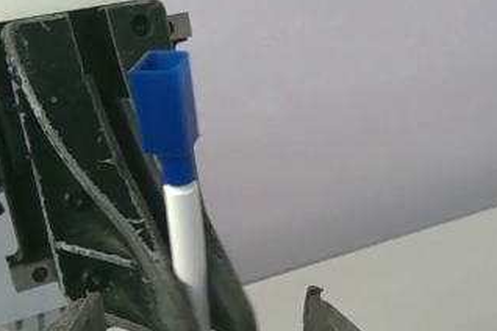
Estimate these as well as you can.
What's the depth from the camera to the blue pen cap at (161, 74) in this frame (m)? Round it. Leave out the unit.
0.15
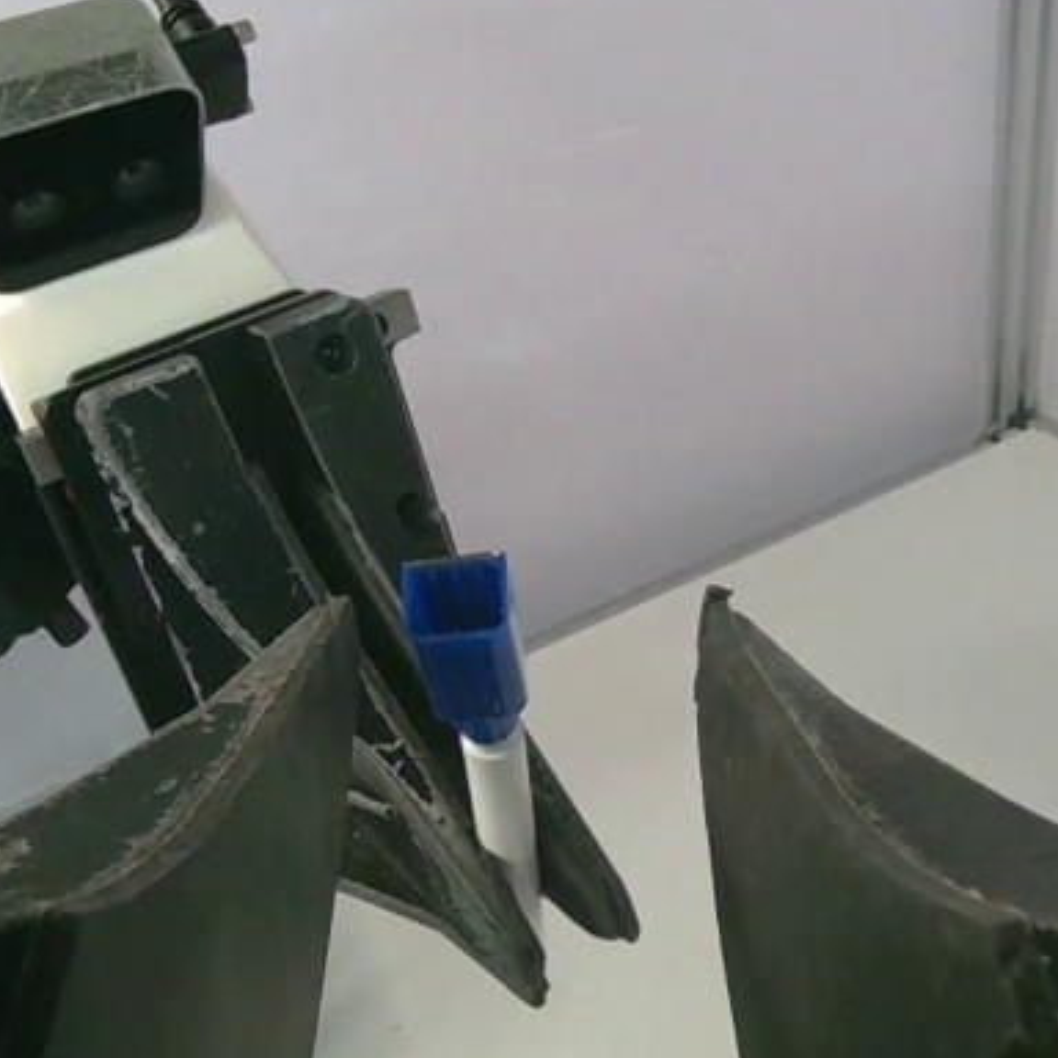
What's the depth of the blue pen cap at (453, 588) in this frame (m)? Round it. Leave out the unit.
0.15
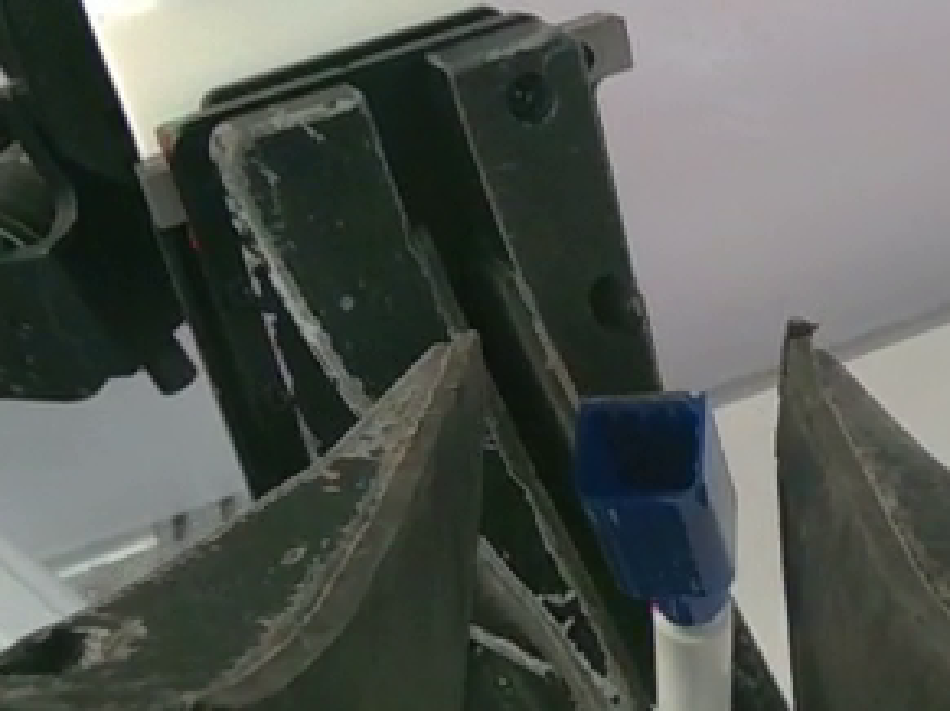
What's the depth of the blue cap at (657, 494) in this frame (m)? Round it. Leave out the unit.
0.14
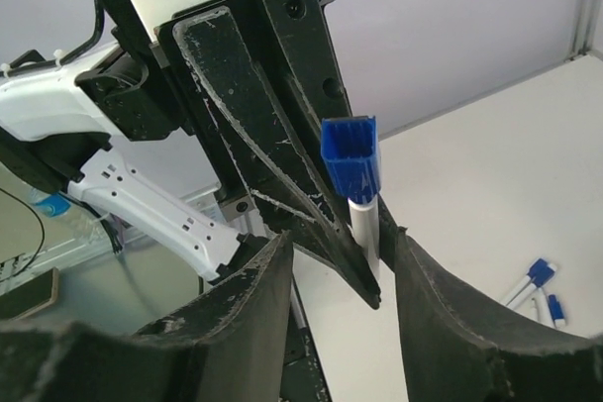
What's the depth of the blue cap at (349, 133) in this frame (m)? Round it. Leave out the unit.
0.11
